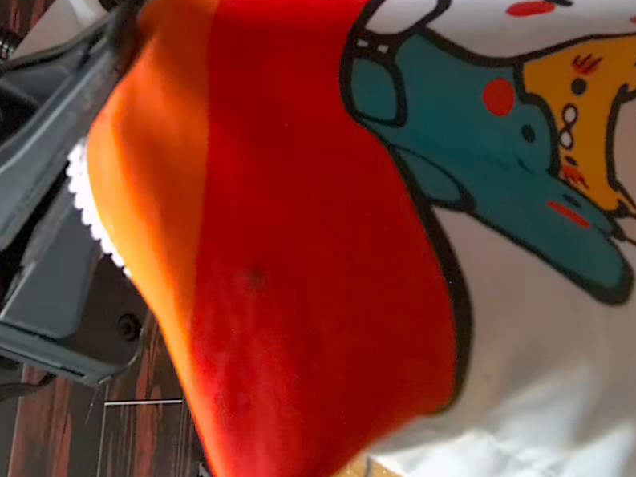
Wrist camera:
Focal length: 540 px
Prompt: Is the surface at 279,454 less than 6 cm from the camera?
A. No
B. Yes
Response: A.

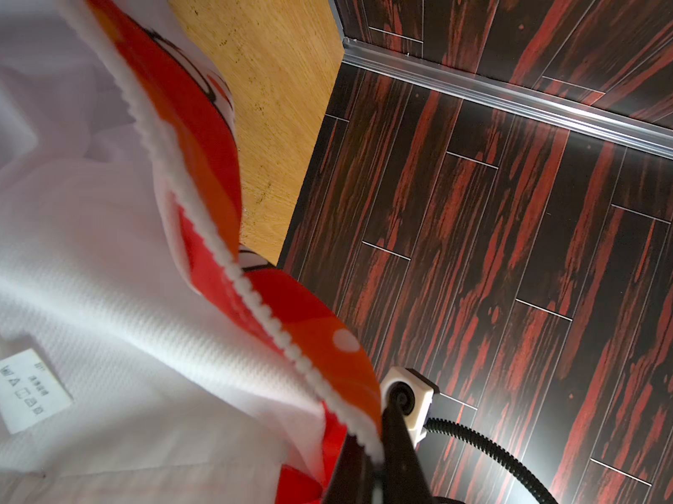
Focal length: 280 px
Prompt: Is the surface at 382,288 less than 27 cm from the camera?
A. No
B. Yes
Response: A.

